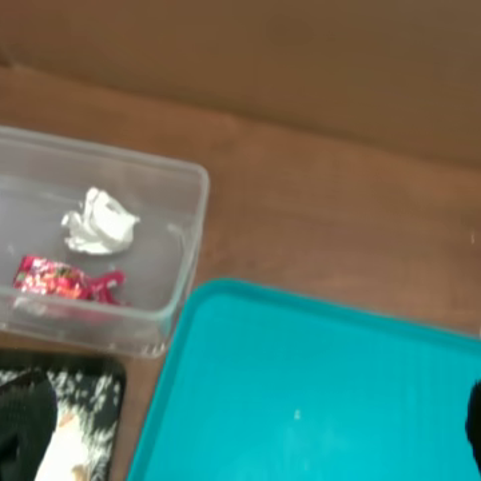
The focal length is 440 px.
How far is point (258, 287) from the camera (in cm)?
50.4
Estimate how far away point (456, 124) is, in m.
0.64
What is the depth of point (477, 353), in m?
0.51
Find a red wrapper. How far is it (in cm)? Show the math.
Location: (63, 278)
Opposite edges: (17, 272), (112, 289)
Apparent size = √((112 - 17)² + (289 - 272)²) = 97 px
Physical size ≈ 10.4 cm
Distance = focal length · physical size / apparent size = 440 · 10.4 / 97 = 47.2 cm
